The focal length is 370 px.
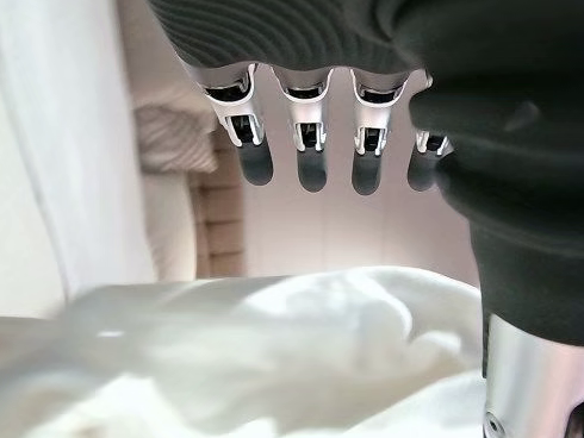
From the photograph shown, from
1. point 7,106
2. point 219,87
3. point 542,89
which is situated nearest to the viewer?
point 542,89

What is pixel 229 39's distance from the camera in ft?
0.29

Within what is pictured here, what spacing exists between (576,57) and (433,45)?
0.063 ft

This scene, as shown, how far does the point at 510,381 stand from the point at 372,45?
2.88 inches

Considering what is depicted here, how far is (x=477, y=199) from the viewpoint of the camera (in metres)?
0.06

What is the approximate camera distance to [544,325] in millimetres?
62

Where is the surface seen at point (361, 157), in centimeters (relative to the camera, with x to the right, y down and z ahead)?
(3.5, -3.0, 18.9)

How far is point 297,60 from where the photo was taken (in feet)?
0.29

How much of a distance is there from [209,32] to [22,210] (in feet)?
2.85

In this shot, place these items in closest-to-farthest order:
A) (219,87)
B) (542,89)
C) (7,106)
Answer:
(542,89), (219,87), (7,106)

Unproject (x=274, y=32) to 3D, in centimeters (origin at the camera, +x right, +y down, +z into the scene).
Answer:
(-0.3, -3.7, 8.2)

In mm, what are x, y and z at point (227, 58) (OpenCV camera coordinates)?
(-15, -37, 98)

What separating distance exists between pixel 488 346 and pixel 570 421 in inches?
0.78

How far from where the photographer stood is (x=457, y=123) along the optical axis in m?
0.06

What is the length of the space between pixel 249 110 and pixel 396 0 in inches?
4.05

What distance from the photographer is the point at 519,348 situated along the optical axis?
6.7 cm

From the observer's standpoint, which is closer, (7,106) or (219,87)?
(219,87)

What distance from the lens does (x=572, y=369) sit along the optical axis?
0.06 metres

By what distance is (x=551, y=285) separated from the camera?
0.191 feet

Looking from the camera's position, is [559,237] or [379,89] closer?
[559,237]

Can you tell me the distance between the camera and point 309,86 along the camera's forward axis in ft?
0.49

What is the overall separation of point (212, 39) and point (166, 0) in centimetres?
1.1

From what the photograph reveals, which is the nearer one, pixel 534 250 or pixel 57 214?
pixel 534 250
